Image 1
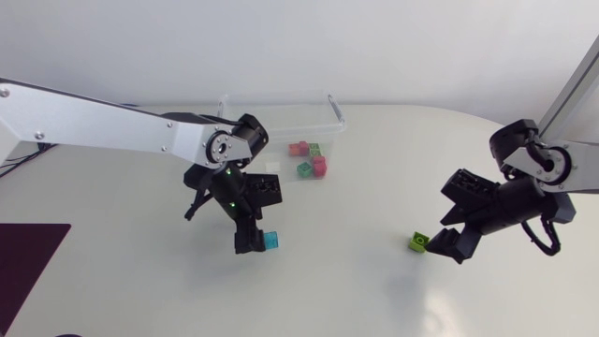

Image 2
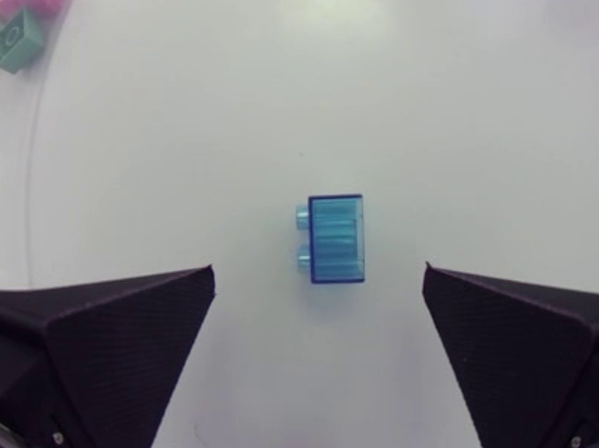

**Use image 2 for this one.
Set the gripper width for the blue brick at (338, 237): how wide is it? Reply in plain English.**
Looks like 0.019 m.

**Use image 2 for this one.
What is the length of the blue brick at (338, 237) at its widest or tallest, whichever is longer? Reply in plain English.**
It's about 0.030 m long.

